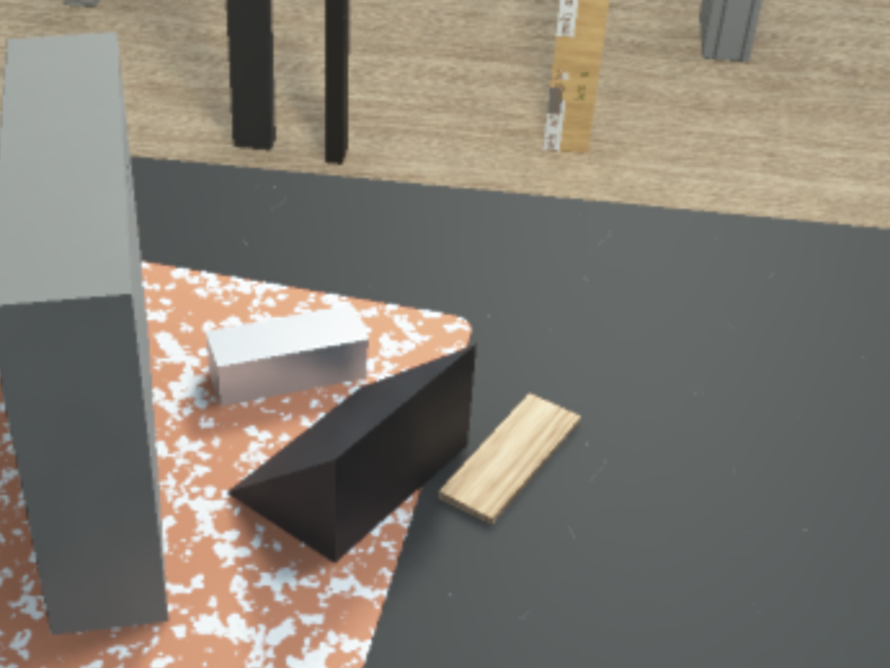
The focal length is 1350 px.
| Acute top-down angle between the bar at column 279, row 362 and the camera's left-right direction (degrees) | 20 degrees |
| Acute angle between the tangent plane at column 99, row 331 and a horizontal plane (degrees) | 90 degrees |
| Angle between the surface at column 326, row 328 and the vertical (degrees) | 90 degrees |
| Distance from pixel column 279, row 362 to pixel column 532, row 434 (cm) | 11.5 centimetres |
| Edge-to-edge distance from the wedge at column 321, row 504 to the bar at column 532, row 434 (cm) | 0.6 centimetres |
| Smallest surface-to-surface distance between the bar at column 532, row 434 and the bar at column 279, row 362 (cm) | 6.6 centimetres |
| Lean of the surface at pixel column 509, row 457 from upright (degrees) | 90 degrees |
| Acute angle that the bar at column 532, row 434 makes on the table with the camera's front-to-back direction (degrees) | 30 degrees |
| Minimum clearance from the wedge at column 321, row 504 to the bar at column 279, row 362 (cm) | 0.5 centimetres |
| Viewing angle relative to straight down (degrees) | 51 degrees |
